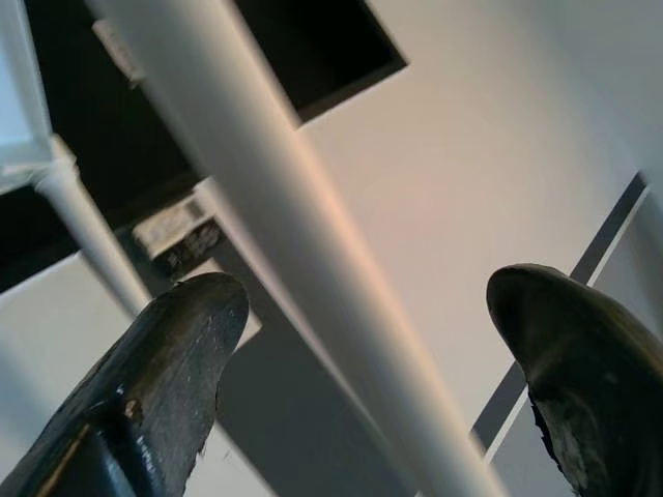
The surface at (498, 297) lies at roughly 3.8 inches from the camera.
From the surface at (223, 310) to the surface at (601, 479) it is 2.8 inches.
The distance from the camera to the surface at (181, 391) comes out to 2.6 inches.
